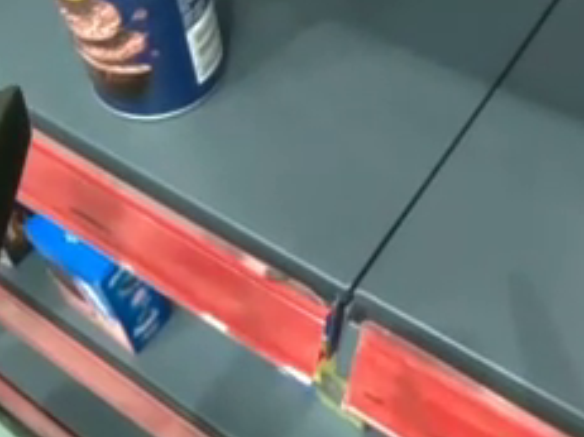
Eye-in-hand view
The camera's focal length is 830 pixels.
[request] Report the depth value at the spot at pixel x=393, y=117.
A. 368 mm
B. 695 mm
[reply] A
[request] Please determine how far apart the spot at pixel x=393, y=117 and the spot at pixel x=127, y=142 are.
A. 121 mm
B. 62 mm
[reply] A
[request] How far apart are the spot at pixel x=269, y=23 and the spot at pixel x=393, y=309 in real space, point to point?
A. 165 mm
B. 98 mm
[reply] A
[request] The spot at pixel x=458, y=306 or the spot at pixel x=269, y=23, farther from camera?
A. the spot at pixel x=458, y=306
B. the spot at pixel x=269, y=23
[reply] B
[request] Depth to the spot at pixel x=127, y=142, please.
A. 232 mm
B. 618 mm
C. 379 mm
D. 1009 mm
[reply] C
